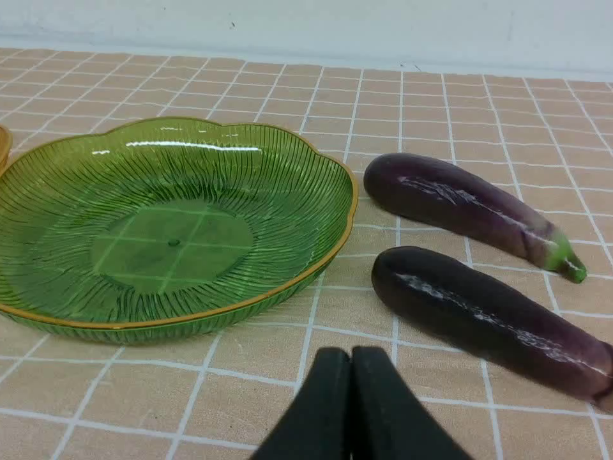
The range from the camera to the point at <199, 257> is 39.5cm.
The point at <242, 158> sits 46.0cm from the camera.
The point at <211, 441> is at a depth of 26.9cm.
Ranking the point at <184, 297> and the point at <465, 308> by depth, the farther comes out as the point at <184, 297>.
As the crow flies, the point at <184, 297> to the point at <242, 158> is 14.2cm.
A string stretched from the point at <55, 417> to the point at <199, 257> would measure 14.2cm.
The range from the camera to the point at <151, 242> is 41.0cm.
